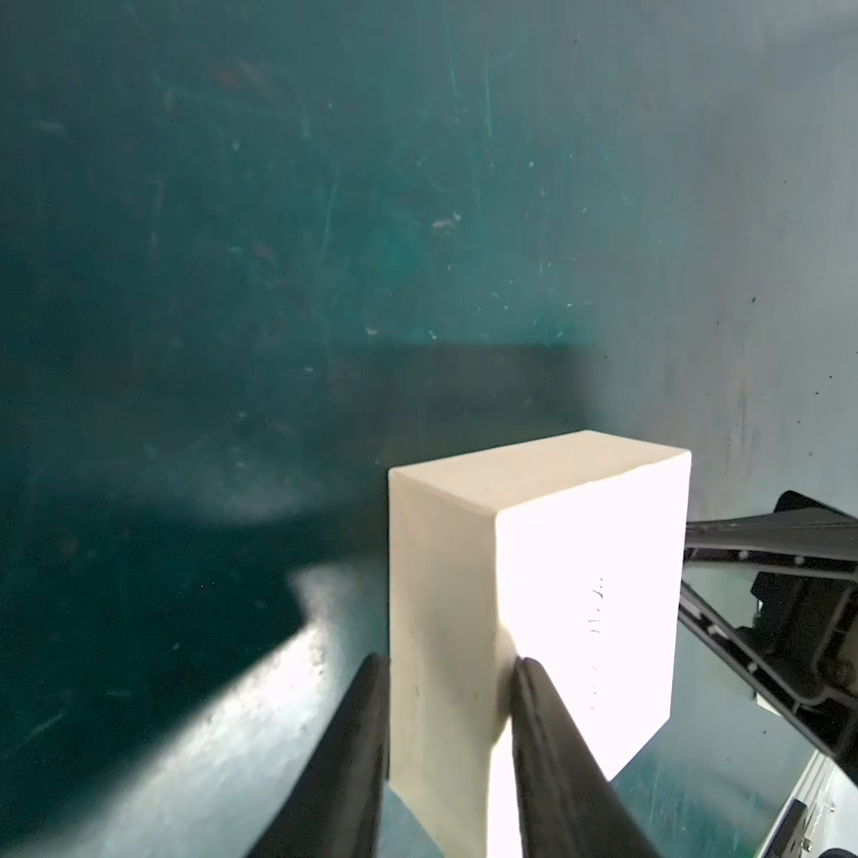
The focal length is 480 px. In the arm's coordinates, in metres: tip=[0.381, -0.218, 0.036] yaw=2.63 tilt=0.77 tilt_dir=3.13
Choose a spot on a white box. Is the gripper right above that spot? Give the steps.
White box: pixel (538, 534)
Spot straight below the gripper: (453, 686)
Error right in the image: about 0.015 m
Error up in the image: about 0.028 m
Image right, in the arm's axes = (cos(yaw), sin(yaw)) = (cos(2.63), sin(2.63)) = (-0.872, 0.490)
Image up, in the arm's axes = (-sin(yaw), cos(yaw)) = (-0.490, -0.872)
Move = error right * image right + error up * image up = 0.015 * (-0.872, 0.490) + 0.028 * (-0.490, -0.872) = (-0.027, -0.017) m
Target = tip + move = (0.381, -0.218) + (-0.027, -0.017) = (0.354, -0.235) m
Distance to move = sqrt((-0.027)^2 + (-0.017)^2) = 0.032 m
Lined up (within 0.02 m)? 0.032 >= 0.02, so no
